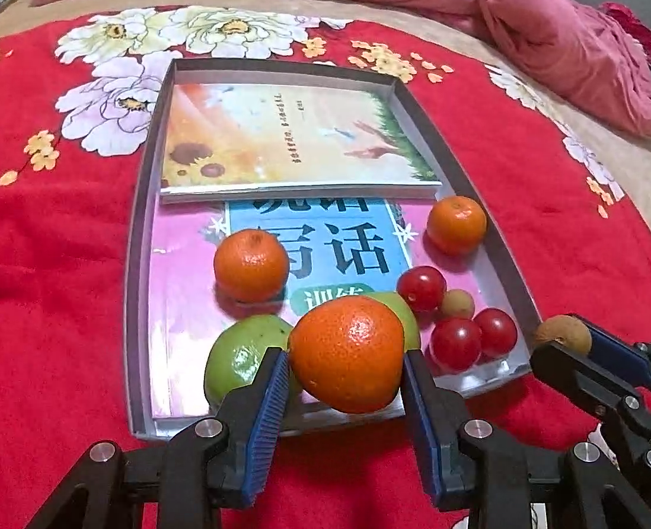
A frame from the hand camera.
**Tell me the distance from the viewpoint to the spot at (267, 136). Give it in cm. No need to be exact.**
about 26 centimeters

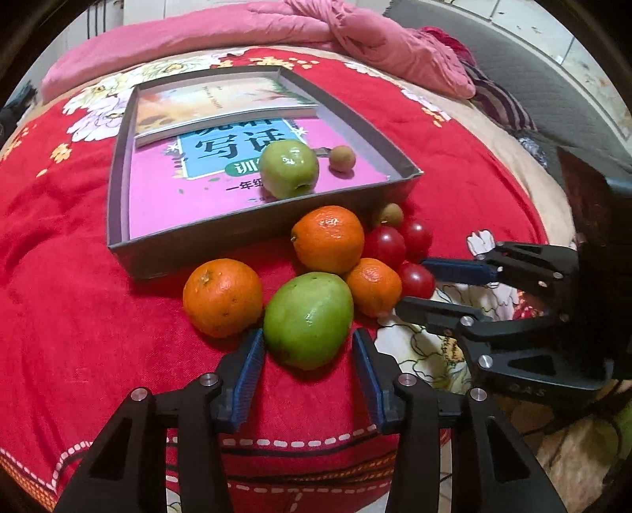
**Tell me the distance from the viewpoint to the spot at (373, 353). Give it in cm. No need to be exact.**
about 10 centimeters

